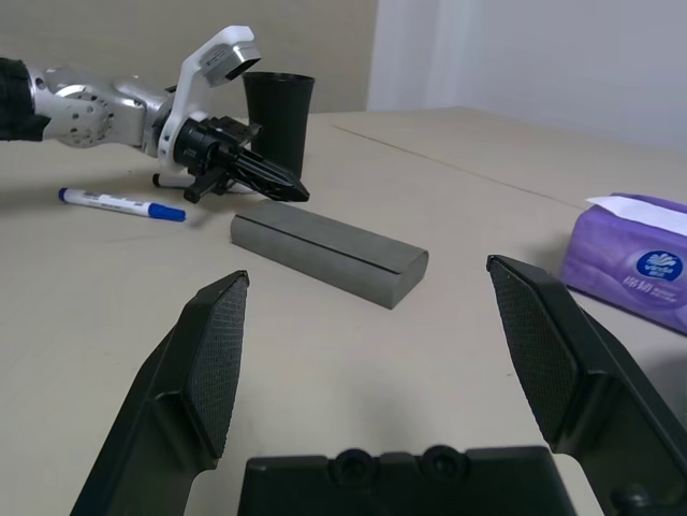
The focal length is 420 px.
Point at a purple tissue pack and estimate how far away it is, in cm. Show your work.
Position in the image: (626, 262)
Edge pixels: (621, 307), (649, 224)
Size in pixels = √((649 - 621)² + (307 - 224)²) = 88 px
True size ≈ 7.0 cm
Depth = focal length · true size / size in pixels = 420 · 7.0 / 88 = 33.4 cm
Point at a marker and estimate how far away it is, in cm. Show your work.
Position in the image: (70, 196)
Edge pixels: (60, 194), (184, 215)
Size in pixels = √((184 - 60)² + (215 - 194)²) = 126 px
True size ≈ 11.2 cm
Depth = focal length · true size / size in pixels = 420 · 11.2 / 126 = 37.3 cm
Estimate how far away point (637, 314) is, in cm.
33.5
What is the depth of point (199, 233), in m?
0.349
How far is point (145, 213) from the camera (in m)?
0.355
